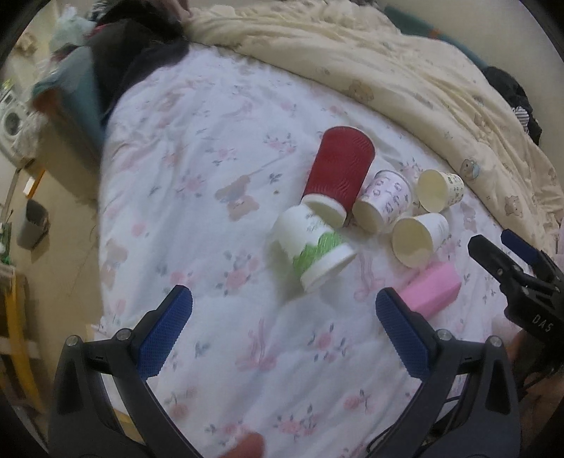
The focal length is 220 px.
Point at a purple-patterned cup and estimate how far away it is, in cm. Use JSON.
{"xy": [382, 204], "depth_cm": 24.9}
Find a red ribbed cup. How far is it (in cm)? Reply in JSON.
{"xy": [338, 171], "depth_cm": 26.0}
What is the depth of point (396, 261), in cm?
27.8
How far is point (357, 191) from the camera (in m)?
0.273
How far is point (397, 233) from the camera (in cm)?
27.5
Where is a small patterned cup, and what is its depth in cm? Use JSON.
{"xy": [439, 190], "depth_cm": 27.0}
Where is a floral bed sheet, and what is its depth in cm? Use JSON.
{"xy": [212, 211], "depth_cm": 28.0}
